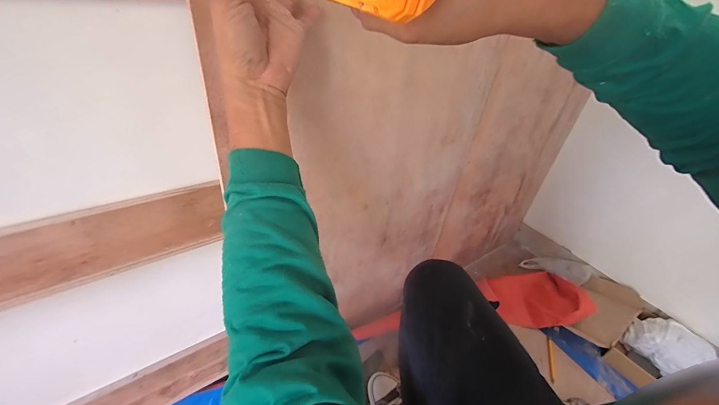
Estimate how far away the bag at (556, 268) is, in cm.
125.4
